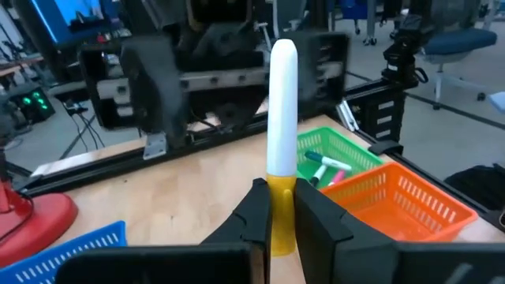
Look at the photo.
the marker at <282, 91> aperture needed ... 1 centimetre
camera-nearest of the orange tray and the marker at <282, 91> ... the marker
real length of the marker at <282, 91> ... 8 centimetres
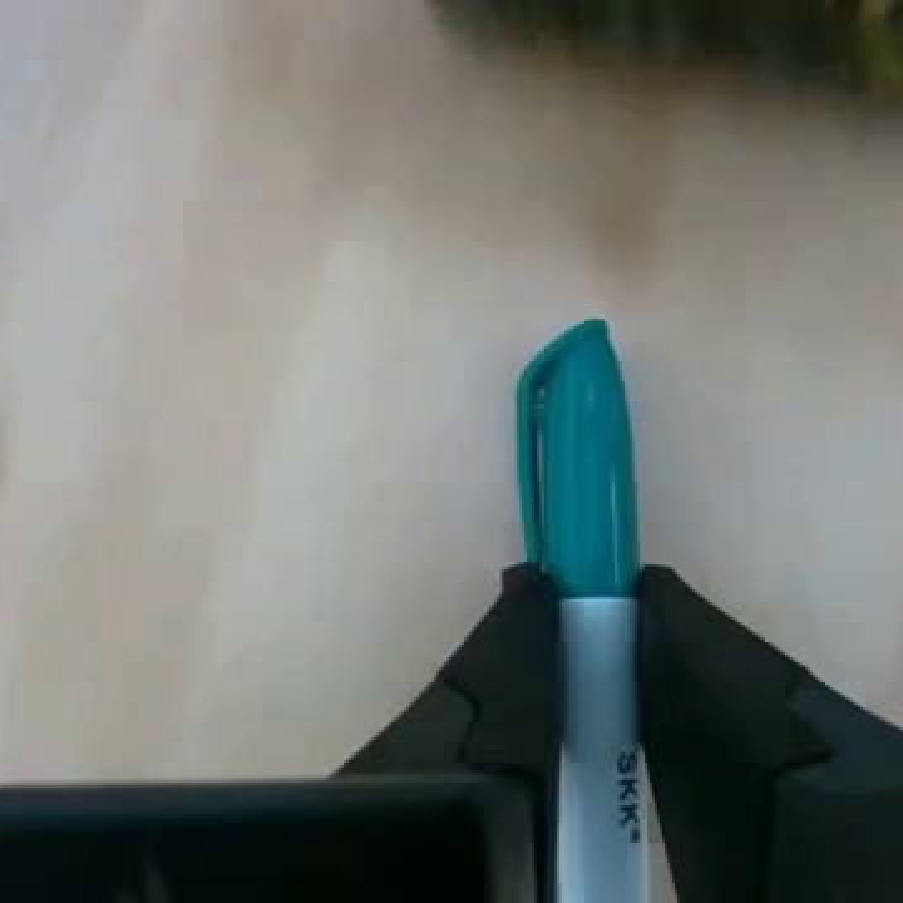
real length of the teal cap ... 3 centimetres
